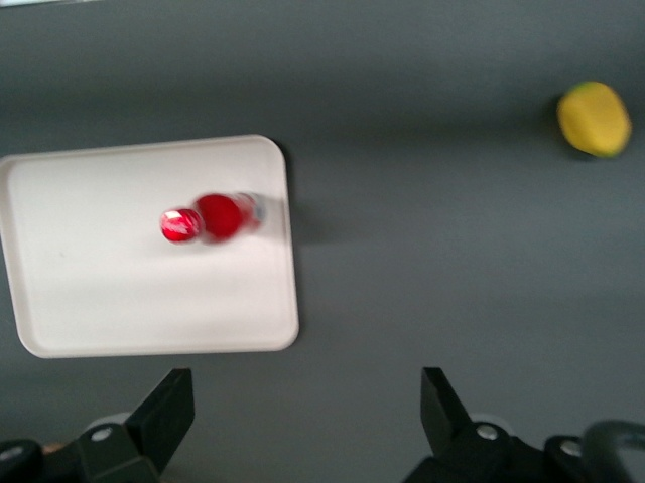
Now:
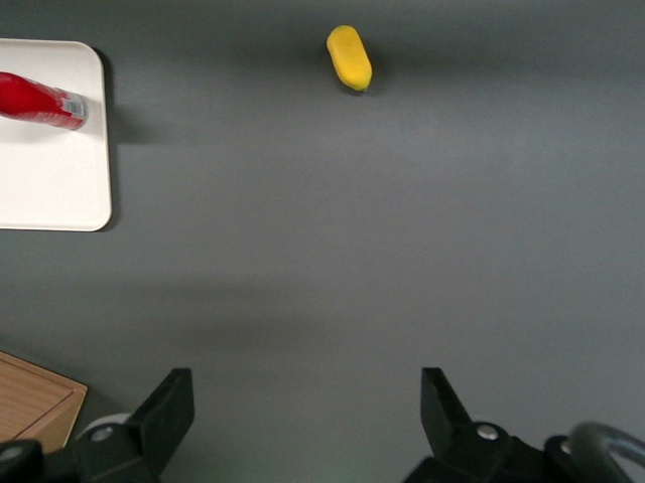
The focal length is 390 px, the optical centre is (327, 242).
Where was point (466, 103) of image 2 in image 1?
out of view
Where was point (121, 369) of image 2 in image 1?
out of view
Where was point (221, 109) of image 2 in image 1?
[423, 193]
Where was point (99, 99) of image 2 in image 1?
[280, 196]
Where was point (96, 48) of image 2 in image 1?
[276, 140]
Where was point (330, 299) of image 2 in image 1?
[563, 406]
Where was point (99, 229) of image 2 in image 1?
[285, 348]
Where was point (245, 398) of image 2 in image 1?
out of view
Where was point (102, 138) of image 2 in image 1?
[285, 241]
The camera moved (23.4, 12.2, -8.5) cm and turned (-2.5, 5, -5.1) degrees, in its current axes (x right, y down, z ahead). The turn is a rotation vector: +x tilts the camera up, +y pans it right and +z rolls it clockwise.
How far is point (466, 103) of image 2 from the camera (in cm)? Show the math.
Same point in image 1: out of view, so can't triangulate
Depth by eye ≈ 56.3 cm
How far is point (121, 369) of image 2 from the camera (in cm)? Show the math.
Same point in image 1: out of view, so can't triangulate
Depth by eye ≈ 62.1 cm
